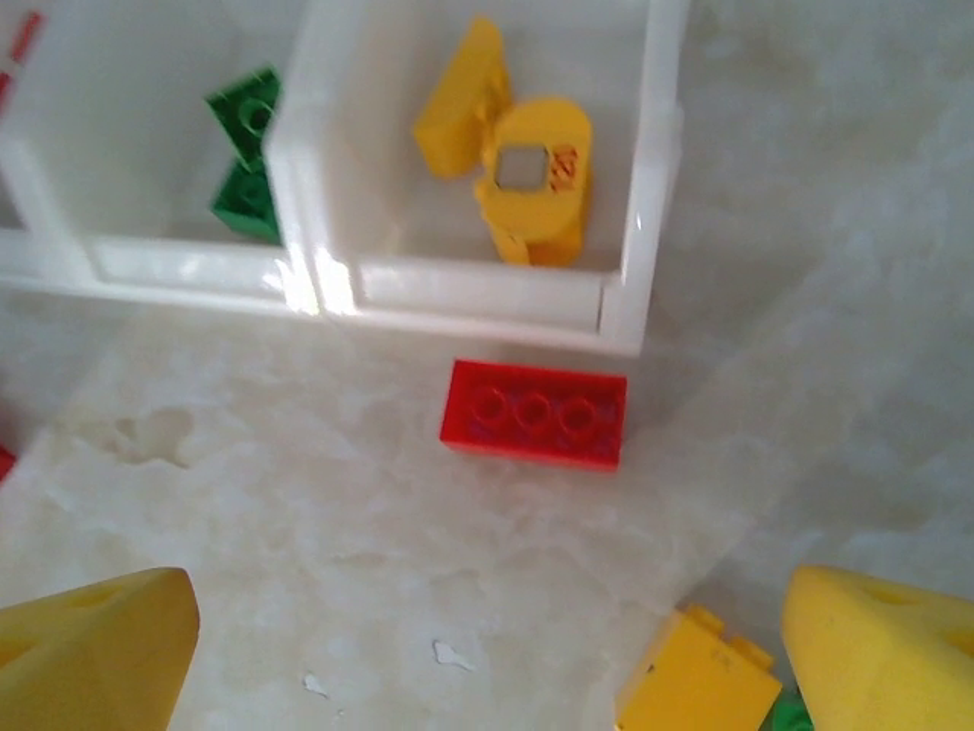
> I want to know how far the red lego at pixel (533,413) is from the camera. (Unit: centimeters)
21.5 cm.
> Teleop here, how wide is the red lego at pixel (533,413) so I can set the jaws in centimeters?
3.3 cm.
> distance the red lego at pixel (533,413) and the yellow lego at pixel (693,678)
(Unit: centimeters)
9.6 cm.
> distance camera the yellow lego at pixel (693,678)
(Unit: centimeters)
17.1 cm.
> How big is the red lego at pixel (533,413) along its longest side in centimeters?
6.4 cm.
